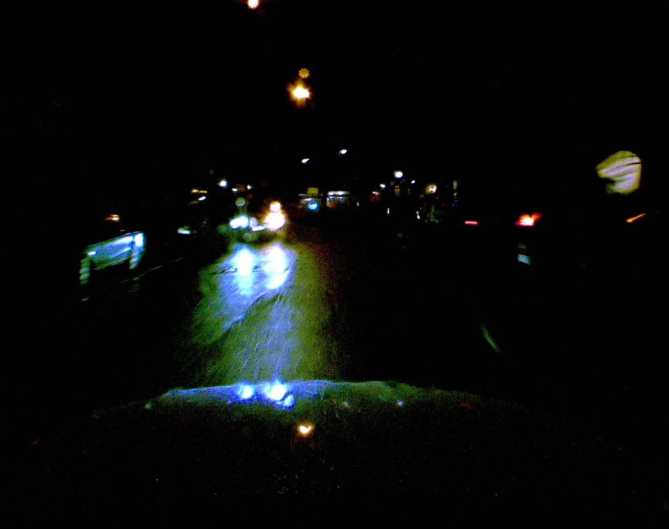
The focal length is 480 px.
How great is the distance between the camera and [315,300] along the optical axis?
24.5 feet

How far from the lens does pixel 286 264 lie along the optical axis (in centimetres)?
1149

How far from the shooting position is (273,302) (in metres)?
7.46

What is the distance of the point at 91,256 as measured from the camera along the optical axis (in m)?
10.1

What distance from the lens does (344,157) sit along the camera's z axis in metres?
47.7

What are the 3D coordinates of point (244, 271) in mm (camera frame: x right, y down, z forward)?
(-2013, 154, 10452)

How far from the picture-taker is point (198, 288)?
876 cm

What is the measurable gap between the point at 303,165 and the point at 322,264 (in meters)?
36.4

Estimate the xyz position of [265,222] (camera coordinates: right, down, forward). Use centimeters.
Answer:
(-310, -175, 2052)

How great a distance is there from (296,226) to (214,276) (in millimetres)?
37002

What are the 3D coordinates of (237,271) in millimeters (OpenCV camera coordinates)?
(-2155, 157, 10421)

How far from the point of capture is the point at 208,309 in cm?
707

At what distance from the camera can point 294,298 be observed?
7575 millimetres

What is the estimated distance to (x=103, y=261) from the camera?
10360mm

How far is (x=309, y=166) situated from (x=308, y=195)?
108 inches
